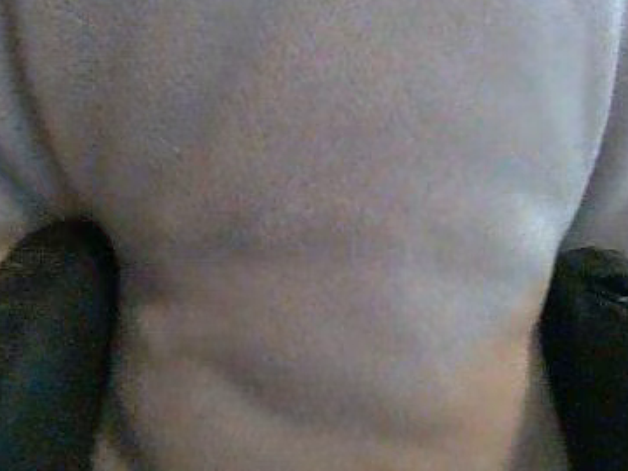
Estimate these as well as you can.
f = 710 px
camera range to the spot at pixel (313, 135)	7.4 centimeters
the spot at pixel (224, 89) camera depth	7.4 centimeters
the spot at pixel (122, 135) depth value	7.9 centimeters
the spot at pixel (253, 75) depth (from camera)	7.2 centimeters
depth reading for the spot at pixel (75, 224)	8.9 centimeters
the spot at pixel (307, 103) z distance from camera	7.3 centimeters
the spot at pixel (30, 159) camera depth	8.5 centimeters
